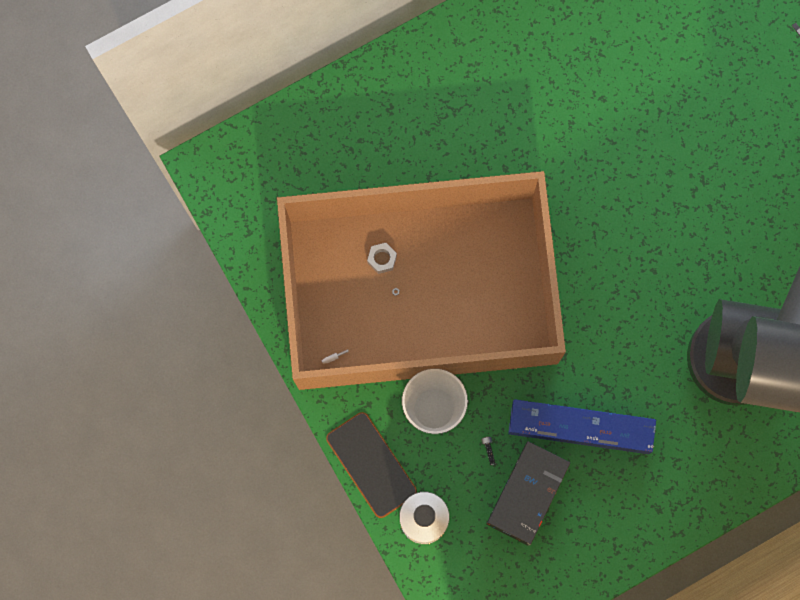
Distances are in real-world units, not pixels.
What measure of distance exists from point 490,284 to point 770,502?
0.511 metres

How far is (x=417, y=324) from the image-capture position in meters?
2.293

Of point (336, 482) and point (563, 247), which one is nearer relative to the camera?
point (563, 247)

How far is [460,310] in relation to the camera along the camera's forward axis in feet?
7.533

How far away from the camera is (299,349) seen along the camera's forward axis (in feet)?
7.307

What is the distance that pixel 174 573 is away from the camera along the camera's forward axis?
2834 mm

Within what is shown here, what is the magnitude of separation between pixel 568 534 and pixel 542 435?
149 mm

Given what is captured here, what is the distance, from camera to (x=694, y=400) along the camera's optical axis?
2.271m

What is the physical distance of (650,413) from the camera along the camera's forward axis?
226.9 centimetres

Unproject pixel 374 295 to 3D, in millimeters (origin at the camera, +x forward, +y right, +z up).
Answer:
(2301, -38, 7)

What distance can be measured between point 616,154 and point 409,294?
0.377 metres

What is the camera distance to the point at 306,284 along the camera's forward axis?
2.305 metres

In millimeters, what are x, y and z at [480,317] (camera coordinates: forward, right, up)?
(2294, 118, -26)

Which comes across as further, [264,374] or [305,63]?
[264,374]

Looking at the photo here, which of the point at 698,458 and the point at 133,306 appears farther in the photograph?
the point at 133,306

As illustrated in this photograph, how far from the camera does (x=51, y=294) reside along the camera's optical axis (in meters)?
2.929

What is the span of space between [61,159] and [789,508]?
1.508m
